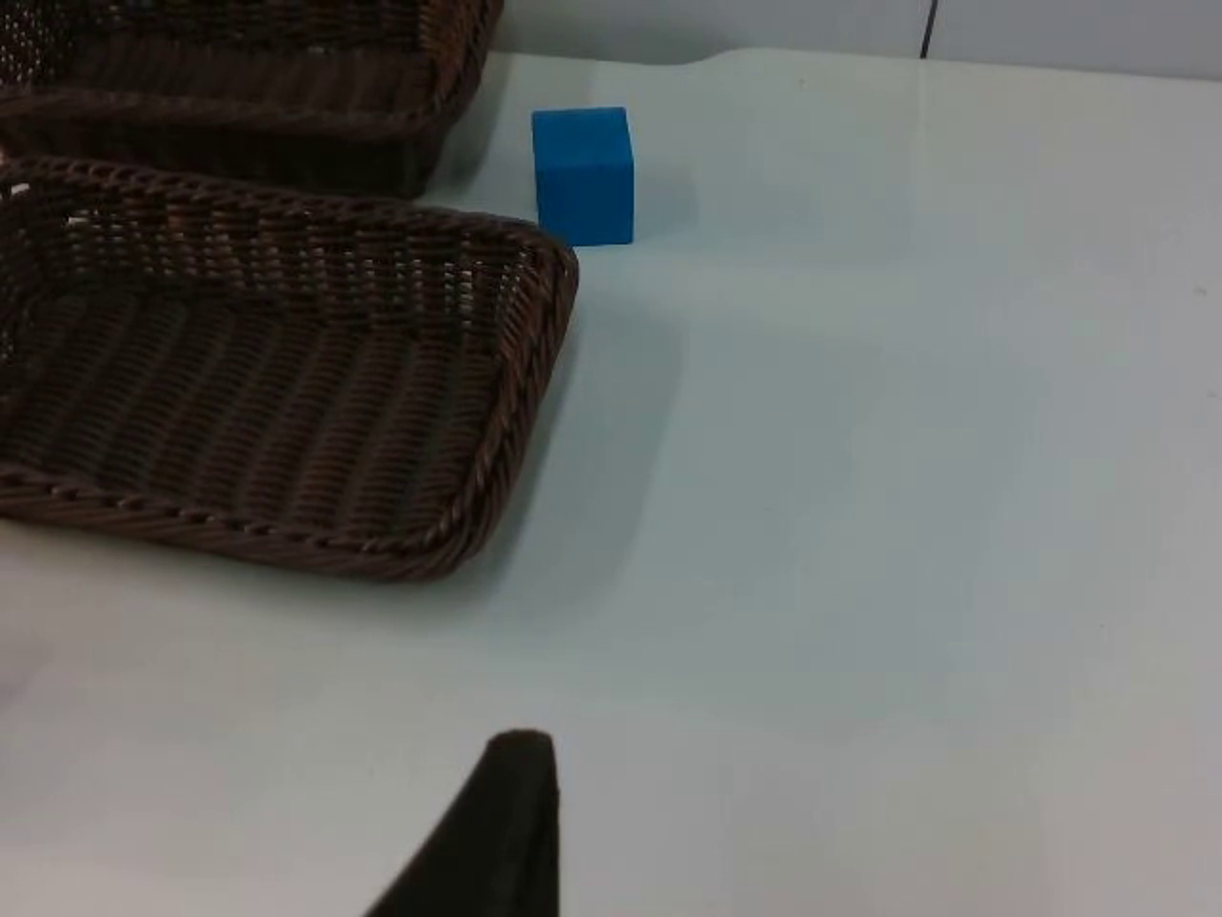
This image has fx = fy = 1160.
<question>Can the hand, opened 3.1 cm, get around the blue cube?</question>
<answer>No</answer>
